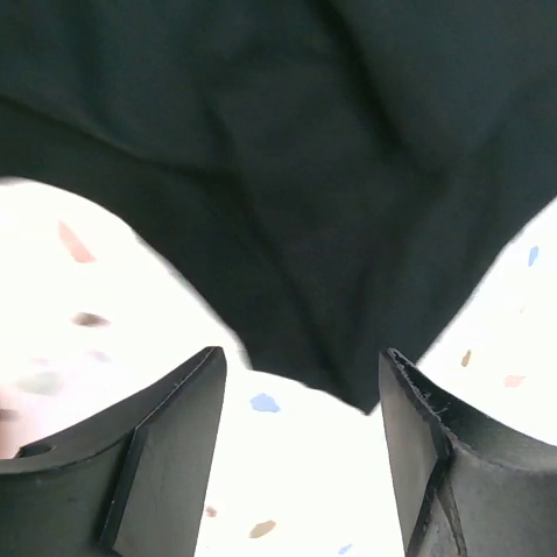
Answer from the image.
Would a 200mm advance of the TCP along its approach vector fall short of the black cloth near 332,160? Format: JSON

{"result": false}

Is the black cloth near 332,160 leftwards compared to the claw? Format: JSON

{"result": false}

